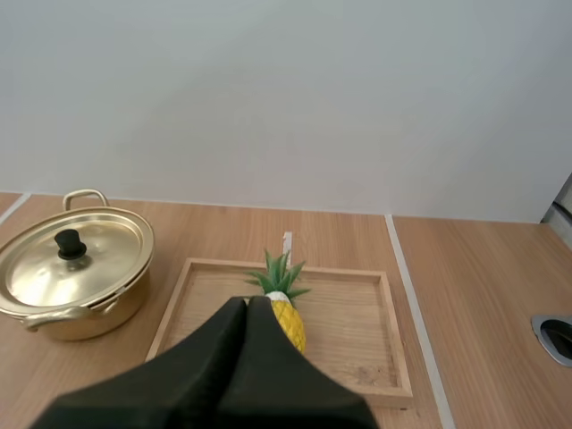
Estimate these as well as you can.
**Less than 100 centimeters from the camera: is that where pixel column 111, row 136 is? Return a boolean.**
true

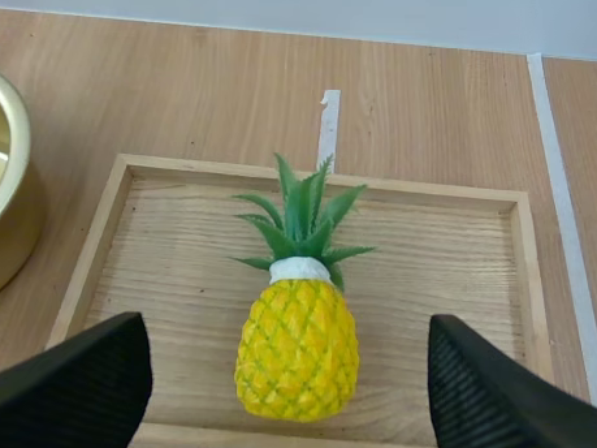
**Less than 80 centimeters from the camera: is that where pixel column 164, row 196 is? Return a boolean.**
true

